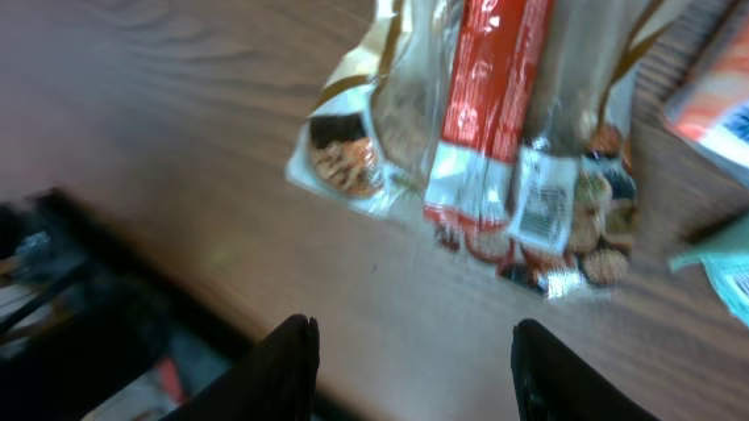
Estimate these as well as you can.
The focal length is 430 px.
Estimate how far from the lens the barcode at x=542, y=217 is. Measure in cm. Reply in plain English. In this image, the depth of the barcode at x=542, y=217 is roughly 15.6 cm.
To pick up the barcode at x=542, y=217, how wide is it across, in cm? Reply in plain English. For the barcode at x=542, y=217, the width is 1.4 cm.
